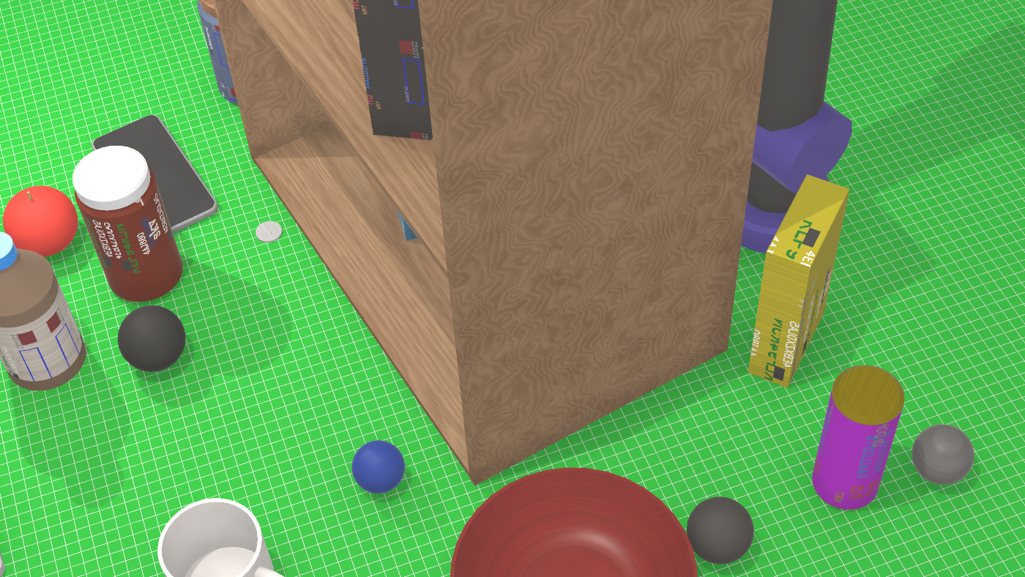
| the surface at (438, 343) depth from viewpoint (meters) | 1.35 |
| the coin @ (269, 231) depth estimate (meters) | 1.44 |
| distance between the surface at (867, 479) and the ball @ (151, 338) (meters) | 0.59 |
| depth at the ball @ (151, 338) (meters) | 1.31 |
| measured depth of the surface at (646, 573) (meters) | 1.21 |
